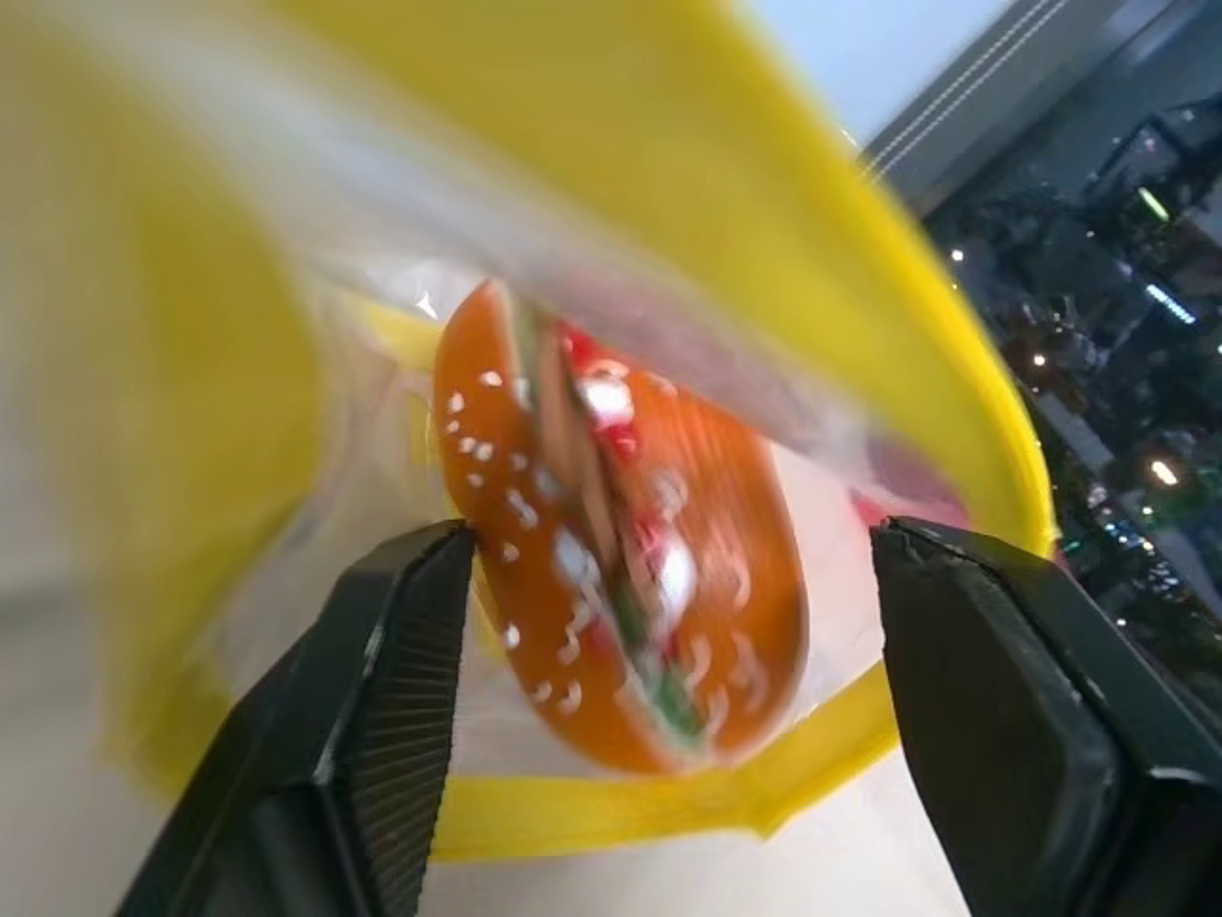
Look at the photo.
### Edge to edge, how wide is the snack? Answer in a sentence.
From the image, the width of the snack is estimated at 4.1 centimetres.

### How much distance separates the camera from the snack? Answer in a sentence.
The snack is at a depth of 9.4 centimetres.

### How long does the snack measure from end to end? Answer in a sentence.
The longest visible dimension of the snack is 6.1 centimetres.

